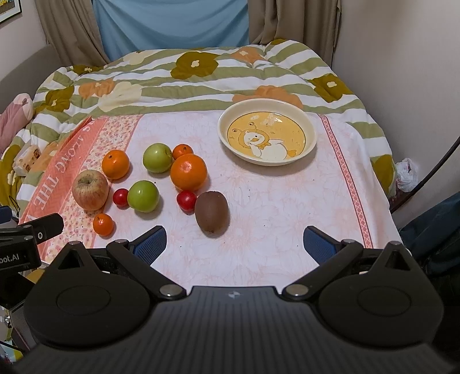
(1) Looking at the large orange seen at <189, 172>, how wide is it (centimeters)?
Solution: roughly 6cm
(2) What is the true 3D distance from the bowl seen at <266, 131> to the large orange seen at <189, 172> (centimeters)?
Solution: ~20cm
